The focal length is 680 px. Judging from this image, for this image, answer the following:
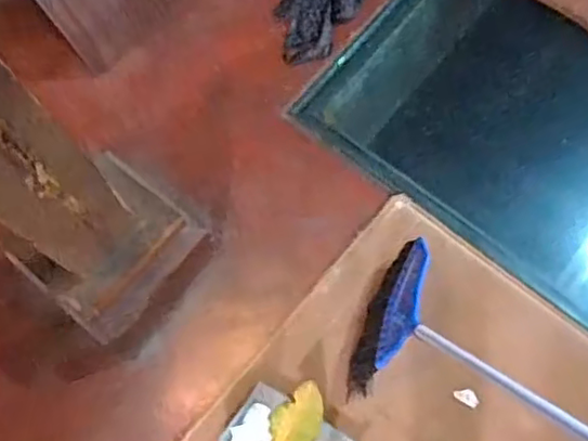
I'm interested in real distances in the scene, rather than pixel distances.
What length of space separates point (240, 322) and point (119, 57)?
0.689 meters

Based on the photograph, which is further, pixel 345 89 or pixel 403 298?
pixel 345 89

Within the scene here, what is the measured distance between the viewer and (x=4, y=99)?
0.782 m

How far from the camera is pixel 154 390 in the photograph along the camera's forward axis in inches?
53.69

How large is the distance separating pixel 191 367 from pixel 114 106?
0.638 metres

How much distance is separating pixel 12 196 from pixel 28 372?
24.55 inches

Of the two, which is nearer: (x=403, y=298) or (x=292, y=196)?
(x=403, y=298)

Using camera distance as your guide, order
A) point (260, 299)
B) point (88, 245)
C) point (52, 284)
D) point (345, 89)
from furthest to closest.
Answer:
point (345, 89)
point (260, 299)
point (52, 284)
point (88, 245)

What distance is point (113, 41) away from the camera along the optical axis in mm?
1561

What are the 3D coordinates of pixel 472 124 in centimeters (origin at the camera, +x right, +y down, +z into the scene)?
(40.3, -21.7, 151.7)

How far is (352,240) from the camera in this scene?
142.6 cm

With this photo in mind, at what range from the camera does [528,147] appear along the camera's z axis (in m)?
1.464

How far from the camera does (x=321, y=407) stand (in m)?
1.299

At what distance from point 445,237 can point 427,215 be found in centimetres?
7.1

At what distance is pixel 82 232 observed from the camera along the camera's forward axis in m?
1.085

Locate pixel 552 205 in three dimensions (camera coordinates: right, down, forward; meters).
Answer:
(0.555, -0.032, 1.435)

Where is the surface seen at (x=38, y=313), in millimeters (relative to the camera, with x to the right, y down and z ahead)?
(-537, 196, 1433)

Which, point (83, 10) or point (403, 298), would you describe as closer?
point (403, 298)

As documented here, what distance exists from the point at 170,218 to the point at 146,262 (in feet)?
0.315

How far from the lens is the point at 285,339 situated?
4.434ft

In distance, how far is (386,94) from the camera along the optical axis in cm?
161.6

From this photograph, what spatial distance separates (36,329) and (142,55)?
66.5cm

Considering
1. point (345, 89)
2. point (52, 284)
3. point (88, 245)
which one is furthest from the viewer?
point (345, 89)
